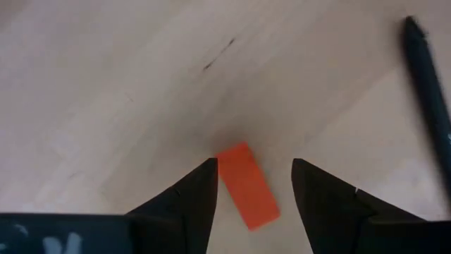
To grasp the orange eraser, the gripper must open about 1.9 cm.
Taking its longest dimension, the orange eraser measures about 4.5 cm.
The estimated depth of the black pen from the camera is 11.4 cm.
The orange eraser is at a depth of 11.7 cm.
